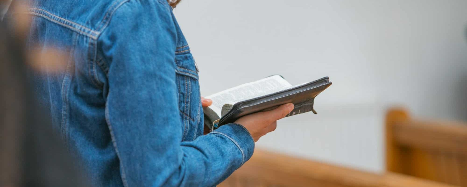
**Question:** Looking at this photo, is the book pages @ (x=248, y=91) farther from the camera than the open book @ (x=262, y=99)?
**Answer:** yes

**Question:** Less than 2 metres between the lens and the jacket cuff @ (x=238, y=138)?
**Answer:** yes

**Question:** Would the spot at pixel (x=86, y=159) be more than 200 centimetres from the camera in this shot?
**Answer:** no

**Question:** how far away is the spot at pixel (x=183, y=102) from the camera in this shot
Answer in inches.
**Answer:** I'd say 43.2 inches.

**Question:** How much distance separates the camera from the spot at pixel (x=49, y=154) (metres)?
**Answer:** I'd say 0.682 metres.

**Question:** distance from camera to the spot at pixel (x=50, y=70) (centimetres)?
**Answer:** Roughly 103.6 centimetres from the viewpoint.

